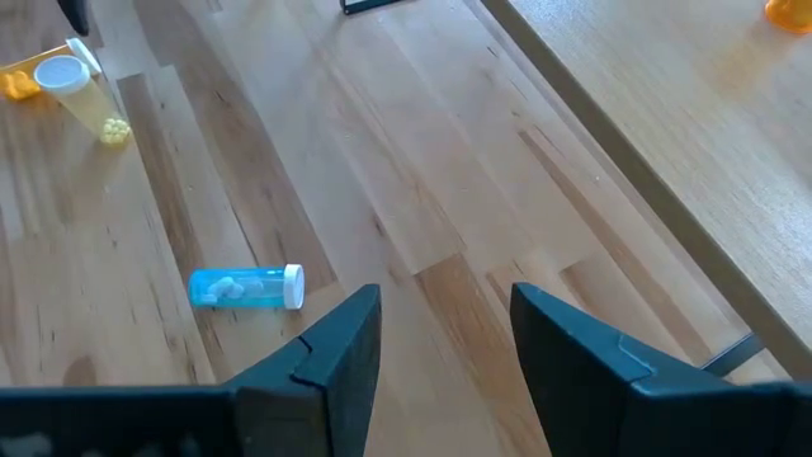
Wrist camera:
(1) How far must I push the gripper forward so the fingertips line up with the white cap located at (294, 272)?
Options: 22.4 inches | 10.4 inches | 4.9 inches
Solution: 4.9 inches
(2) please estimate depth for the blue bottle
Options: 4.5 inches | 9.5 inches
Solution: 9.5 inches
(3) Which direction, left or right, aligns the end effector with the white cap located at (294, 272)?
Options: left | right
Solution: left
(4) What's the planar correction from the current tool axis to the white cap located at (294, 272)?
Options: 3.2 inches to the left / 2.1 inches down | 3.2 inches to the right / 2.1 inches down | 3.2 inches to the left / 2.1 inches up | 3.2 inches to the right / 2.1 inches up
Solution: 3.2 inches to the left / 2.1 inches down
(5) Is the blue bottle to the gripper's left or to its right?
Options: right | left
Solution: left
